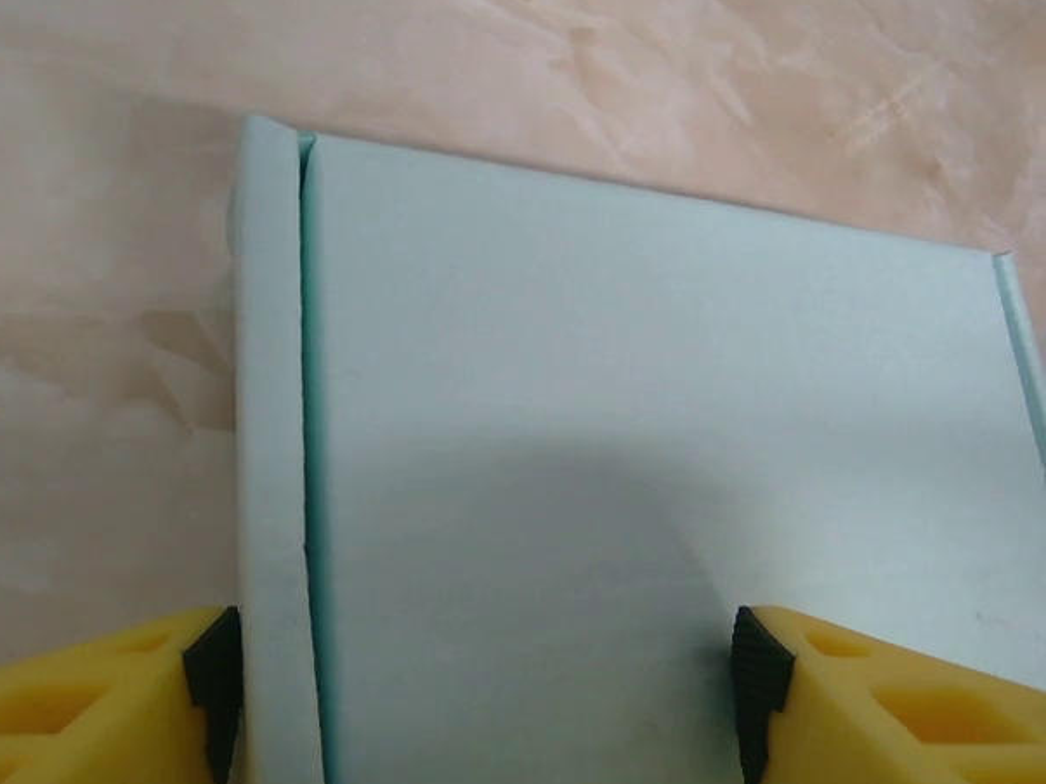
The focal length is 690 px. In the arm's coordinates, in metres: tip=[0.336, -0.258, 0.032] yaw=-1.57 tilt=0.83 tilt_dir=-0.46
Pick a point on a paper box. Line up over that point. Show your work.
Paper box: at (632, 290)
Spot straight below the gripper: (485, 648)
Offset right in the image: about 0.017 m
Offset up in the image: about 0.051 m
Image right, in the arm's axes = (cos(yaw), sin(yaw)) = (cos(-1.57), sin(-1.57)) = (0.001, -1.000)
Image up, in the arm's axes = (-sin(yaw), cos(yaw)) = (1.000, 0.001)
Move = offset right * image right + offset up * image up = 0.017 * (0.001, -1.000) + 0.051 * (1.000, 0.001) = (0.051, -0.017) m
New position = tip + move = (0.336, -0.258) + (0.051, -0.017) = (0.387, -0.275) m
Length of the move = sqrt(0.051^2 + (-0.017)^2) = 0.054 m
Already lined up (within 0.02 m)? 0.054 >= 0.02, so no
